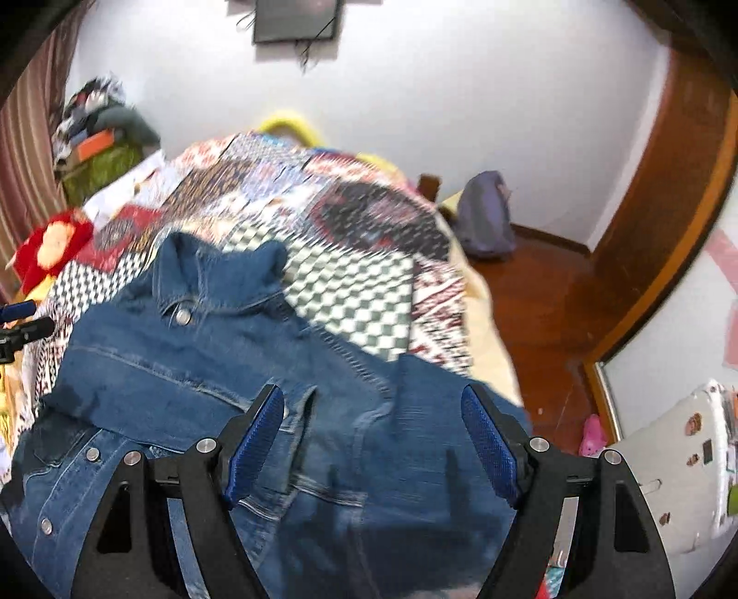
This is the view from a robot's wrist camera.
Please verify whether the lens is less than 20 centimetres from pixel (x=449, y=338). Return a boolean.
false
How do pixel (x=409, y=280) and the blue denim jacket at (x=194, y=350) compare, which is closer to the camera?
blue denim jacket at (x=194, y=350)
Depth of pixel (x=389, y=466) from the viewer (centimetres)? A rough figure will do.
17
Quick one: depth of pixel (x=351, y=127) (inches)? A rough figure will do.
49
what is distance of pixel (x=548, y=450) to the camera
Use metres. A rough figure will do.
0.06
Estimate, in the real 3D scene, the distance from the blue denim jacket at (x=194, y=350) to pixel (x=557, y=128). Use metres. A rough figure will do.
1.81
